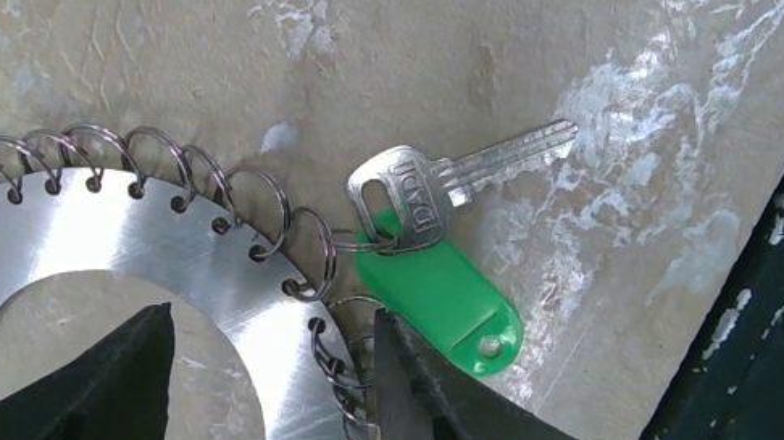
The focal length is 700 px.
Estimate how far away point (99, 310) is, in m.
0.187
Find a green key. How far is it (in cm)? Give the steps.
Pixel: (428, 284)
Opposite edges: (398, 253), (507, 363)
Apparent size = √((507 − 398)² + (363 − 253)²) = 155 px
Actual size ≈ 3.8 cm
Depth = focal length × actual size ÷ apparent size = 700 × 3.8 ÷ 155 = 17.2 cm
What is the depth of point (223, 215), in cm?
16.9
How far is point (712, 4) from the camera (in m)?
0.144
